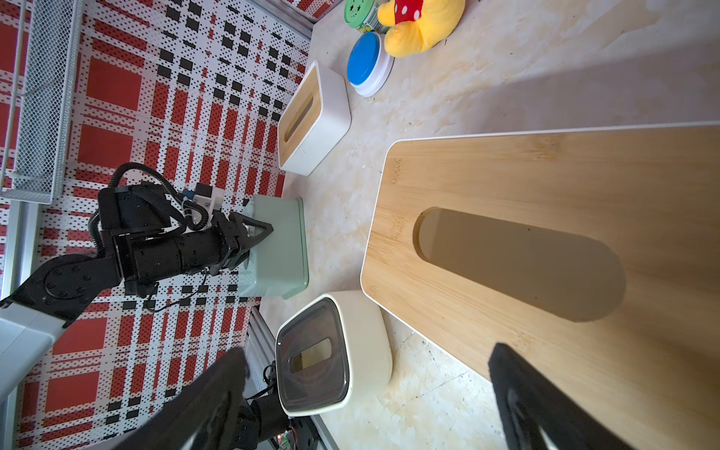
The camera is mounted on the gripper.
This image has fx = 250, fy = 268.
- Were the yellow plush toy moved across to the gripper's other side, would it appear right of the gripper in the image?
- No.
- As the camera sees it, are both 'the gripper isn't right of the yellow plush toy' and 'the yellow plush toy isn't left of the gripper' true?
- Yes.
